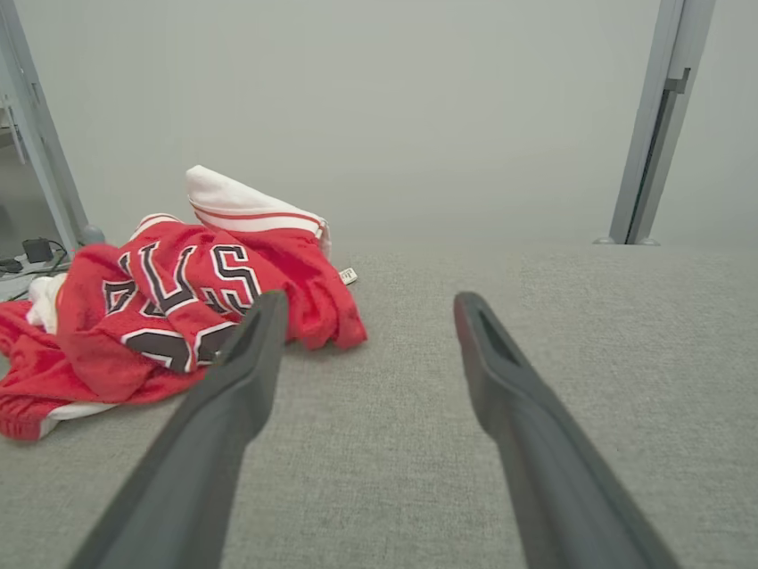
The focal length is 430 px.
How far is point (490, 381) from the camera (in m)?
0.08
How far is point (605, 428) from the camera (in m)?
0.23
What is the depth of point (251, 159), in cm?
76.4
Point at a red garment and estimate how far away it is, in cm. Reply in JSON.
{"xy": [157, 297], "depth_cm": 26.4}
